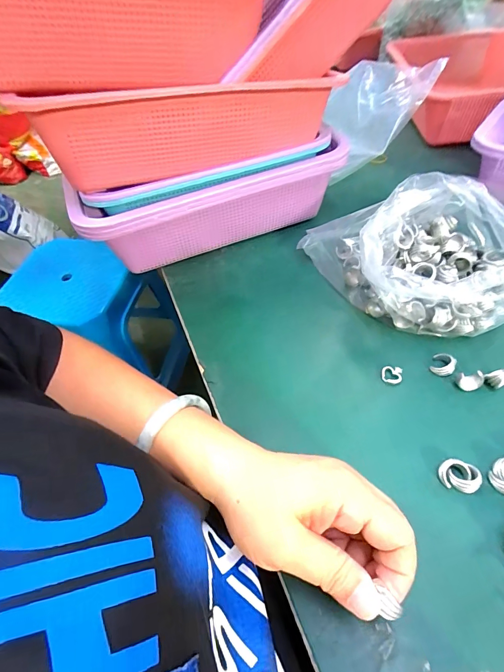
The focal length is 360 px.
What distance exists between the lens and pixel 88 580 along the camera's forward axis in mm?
115

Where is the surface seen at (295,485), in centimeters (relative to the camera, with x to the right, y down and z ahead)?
(2.3, 7.9, 19.2)

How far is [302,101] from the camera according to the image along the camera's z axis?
0.353 meters

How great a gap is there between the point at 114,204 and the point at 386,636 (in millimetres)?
384

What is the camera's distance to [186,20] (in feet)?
0.974

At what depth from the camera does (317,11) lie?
31.3 centimetres

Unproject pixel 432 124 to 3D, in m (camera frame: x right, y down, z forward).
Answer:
(0.269, -0.316, 0.542)

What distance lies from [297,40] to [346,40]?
0.067 metres

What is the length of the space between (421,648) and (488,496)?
0.100 meters

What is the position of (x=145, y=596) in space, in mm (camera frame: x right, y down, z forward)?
(-37, 90, 125)

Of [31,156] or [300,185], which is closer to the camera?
[300,185]

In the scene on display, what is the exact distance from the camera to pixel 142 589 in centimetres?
12.5

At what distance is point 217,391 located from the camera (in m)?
0.317

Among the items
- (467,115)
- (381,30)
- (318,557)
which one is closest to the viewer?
(318,557)

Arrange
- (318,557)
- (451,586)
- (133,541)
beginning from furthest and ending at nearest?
(451,586) > (318,557) > (133,541)

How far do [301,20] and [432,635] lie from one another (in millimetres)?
451

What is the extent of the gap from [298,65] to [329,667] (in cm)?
46.9

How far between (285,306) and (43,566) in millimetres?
294

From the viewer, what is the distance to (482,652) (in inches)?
7.58

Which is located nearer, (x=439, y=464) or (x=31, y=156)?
(x=439, y=464)

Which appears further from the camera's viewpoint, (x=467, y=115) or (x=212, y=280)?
(x=467, y=115)

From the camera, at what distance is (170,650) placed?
0.414 feet

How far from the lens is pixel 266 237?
452 millimetres
